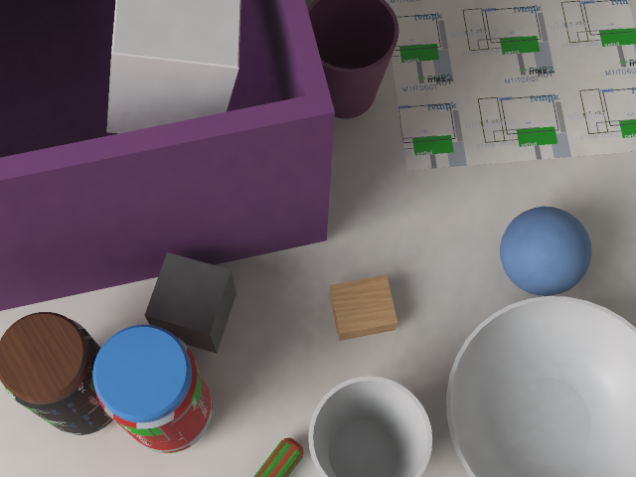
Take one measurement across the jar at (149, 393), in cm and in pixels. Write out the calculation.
Physical size ~ 6.2 cm
Opposite edges: (119, 424), (190, 353)
Apparent size = sqrt((190 - 119)**2 + (424 - 353)**2) = 100 px
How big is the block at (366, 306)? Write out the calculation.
Physical size ~ 4.4 cm
Opposite edges: (333, 313), (392, 301)
Apparent size = sqrt((392 - 333)**2 + (313 - 301)**2) = 60 px
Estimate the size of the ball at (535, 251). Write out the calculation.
Physical size ~ 6.4 cm
Opposite edges: (500, 251), (590, 251)
Apparent size = 590 - 500 = 90 px
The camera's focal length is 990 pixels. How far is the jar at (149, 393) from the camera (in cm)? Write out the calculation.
Depth = focal length * physical size / apparent size = 990 * 6.2 / 100 = 61.4 cm
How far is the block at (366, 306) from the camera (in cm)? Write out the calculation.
Depth = focal length * physical size / apparent size = 990 * 4.4 / 60 = 72.6 cm
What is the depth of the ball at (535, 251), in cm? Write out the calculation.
Depth = focal length * physical size / apparent size = 990 * 6.4 / 90 = 70.4 cm
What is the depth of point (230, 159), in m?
0.594
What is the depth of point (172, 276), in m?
0.701
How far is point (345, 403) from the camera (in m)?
0.681
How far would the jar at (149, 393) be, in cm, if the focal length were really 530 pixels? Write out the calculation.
Depth = focal length * physical size / apparent size = 530 * 6.2 / 100 = 32.9 cm
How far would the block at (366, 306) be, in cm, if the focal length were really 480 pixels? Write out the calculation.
Depth = focal length * physical size / apparent size = 480 * 4.4 / 60 = 35.2 cm
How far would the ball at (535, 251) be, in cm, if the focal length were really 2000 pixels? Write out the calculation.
Depth = focal length * physical size / apparent size = 2000 * 6.4 / 90 = 142.2 cm
